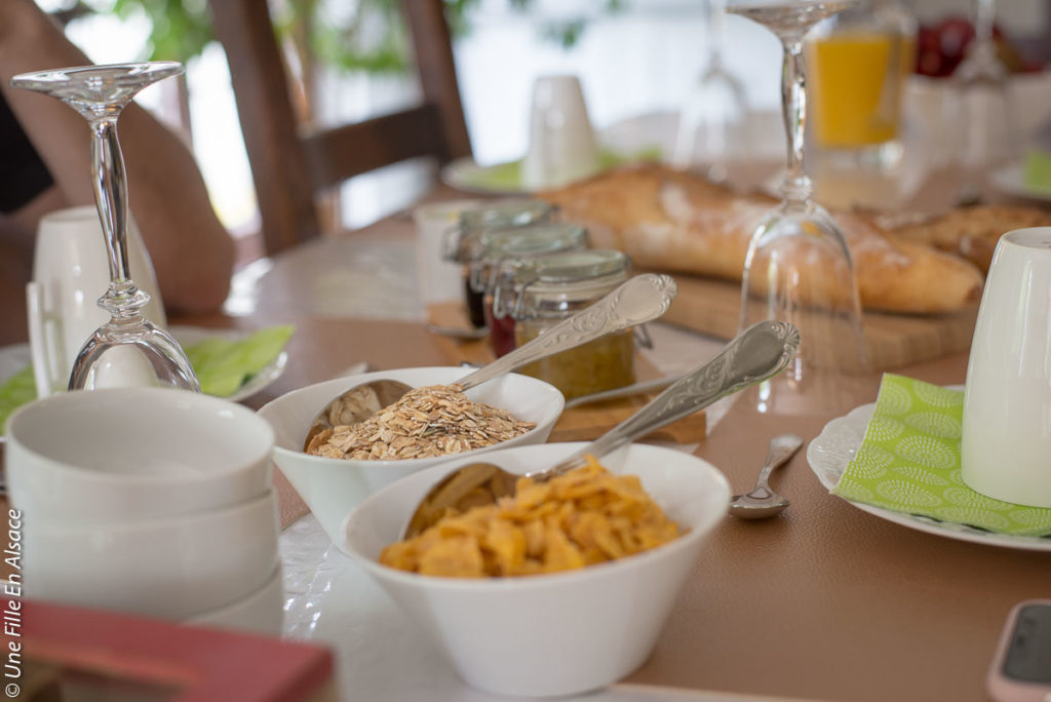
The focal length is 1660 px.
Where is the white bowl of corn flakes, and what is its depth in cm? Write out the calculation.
Pixel: (562, 601)
Opposite edges: (392, 595), (719, 519)
Apparent span = sqrt((719 - 392)^2 + (595 - 519)^2) = 336 px
Real span ≈ 13.0 cm
Depth = focal length * real span / apparent span = 1660 * 13.0 / 336 = 64.2 cm
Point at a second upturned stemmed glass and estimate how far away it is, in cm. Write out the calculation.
Pixel: (121, 299)
Opposite edges: (92, 69), (137, 384)
Apparent span = sqrt((137 - 92)^2 + (384 - 69)^2) = 318 px
Real span ≈ 14.9 cm
Depth = focal length * real span / apparent span = 1660 * 14.9 / 318 = 77.8 cm
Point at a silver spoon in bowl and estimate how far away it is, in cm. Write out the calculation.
Pixel: (658, 412)
Opposite edges: (405, 525), (796, 340)
Apparent span = sqrt((796 - 405)^2 + (525 - 340)^2) = 433 px
Real span ≈ 19.4 cm
Depth = focal length * real span / apparent span = 1660 * 19.4 / 433 = 74.4 cm
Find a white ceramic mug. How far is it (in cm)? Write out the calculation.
Pixel: (76, 290)
Opposite edges: (40, 395), (96, 210)
Apparent span = sqrt((96 - 40)^2 + (395 - 210)^2) = 193 px
Real span ≈ 11.1 cm
Depth = focal length * real span / apparent span = 1660 * 11.1 / 193 = 95.5 cm
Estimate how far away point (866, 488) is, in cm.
76.0
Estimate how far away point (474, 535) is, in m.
0.643
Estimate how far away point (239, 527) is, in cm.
62.3
